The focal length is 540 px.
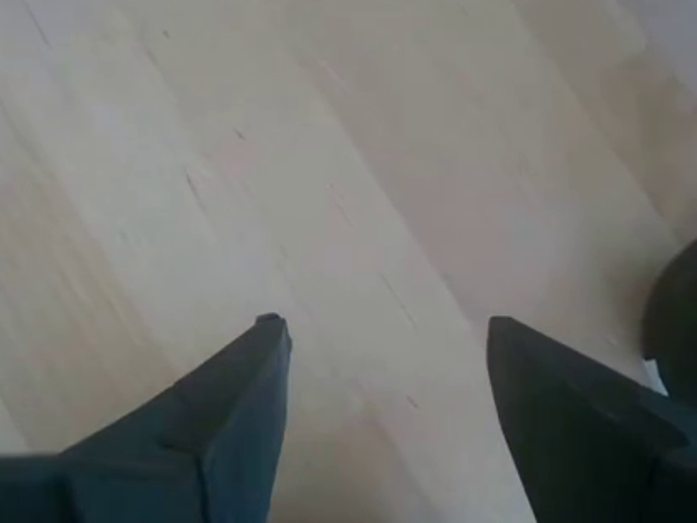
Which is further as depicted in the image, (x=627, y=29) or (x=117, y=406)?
(x=627, y=29)

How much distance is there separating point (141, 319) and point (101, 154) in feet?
0.19

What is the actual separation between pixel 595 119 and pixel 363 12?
104 mm

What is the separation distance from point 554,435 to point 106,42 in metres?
0.19

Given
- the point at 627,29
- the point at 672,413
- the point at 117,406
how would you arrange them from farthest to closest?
the point at 627,29
the point at 117,406
the point at 672,413

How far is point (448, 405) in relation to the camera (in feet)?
0.62

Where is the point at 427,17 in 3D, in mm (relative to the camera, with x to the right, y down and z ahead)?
(32, -98, 215)

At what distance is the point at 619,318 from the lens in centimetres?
20.5

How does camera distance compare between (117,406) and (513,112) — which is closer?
(117,406)

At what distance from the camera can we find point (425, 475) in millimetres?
184

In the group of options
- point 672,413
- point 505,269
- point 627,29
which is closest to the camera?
point 672,413

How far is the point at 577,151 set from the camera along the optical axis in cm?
21.5

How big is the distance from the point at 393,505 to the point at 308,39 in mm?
171

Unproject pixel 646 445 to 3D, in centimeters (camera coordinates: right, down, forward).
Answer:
(3.4, 2.1, 6.1)

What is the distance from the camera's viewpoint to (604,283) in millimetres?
207

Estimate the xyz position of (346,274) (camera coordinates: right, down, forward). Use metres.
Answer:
(-0.001, 0.005, 0.192)

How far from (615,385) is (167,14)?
19.5cm

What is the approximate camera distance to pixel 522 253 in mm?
204

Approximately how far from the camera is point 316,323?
7.36 inches

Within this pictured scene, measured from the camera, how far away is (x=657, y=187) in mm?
218

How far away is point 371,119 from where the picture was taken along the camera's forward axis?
204 mm

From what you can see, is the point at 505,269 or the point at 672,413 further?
the point at 505,269

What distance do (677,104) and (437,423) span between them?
0.17 metres
